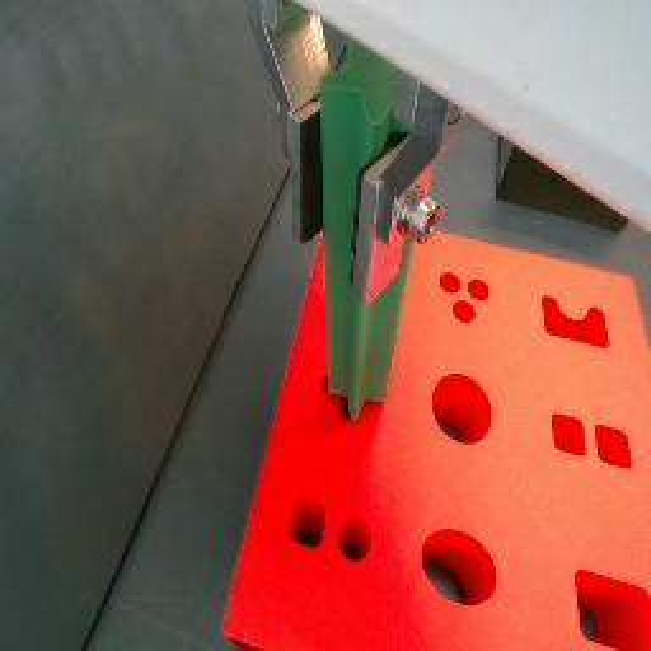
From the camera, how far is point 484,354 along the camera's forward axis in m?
0.256

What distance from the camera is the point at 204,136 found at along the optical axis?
1.093ft

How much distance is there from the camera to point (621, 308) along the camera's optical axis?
0.275 meters

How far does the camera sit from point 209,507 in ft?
0.852

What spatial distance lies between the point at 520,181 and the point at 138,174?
13.36 inches

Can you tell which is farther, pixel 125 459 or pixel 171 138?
pixel 171 138

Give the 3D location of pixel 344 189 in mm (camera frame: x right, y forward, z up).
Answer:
(9, 131, 34)

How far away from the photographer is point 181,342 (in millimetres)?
291

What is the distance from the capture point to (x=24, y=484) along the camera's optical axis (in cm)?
20.9

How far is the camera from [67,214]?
0.245 m

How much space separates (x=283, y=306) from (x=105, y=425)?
0.149m

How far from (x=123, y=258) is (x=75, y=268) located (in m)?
0.031

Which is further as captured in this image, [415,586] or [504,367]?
[504,367]

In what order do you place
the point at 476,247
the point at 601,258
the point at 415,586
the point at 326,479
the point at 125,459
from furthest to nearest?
the point at 601,258, the point at 476,247, the point at 125,459, the point at 326,479, the point at 415,586

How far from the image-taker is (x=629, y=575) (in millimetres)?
198

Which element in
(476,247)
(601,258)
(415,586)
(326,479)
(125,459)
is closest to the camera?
(415,586)

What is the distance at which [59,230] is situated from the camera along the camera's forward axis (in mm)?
241

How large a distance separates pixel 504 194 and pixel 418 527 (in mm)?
291

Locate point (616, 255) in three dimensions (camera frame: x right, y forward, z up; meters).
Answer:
(0.279, 0.367, 0.051)

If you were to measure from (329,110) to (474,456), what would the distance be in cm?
17.2

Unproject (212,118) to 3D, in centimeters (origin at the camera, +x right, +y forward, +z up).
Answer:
(-9.1, 34.1, 13.6)

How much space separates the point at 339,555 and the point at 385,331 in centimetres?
9.1

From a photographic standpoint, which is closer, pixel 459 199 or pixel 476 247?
pixel 476 247
